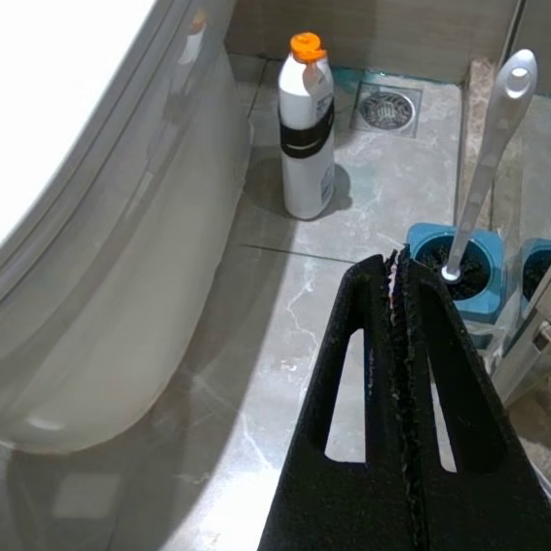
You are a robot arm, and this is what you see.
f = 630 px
Determine whether the cleaner is narrower than 3 cm. True or false?
Answer: false
Estimate depth: the cleaner. I need it in cm.
Answer: From the lens, the cleaner is about 64.0 cm away.
